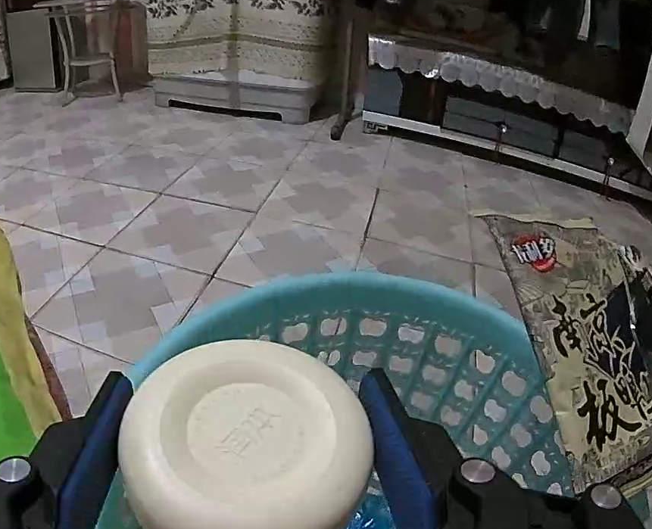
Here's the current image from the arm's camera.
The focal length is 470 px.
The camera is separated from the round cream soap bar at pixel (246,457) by nine centimetres.
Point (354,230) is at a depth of one hundred twenty-seven centimetres.
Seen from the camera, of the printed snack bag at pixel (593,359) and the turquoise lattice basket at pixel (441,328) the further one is the turquoise lattice basket.
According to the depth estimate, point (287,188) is one hundred forty-three centimetres from the camera.
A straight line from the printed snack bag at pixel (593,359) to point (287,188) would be one hundred thirty-three centimetres long.
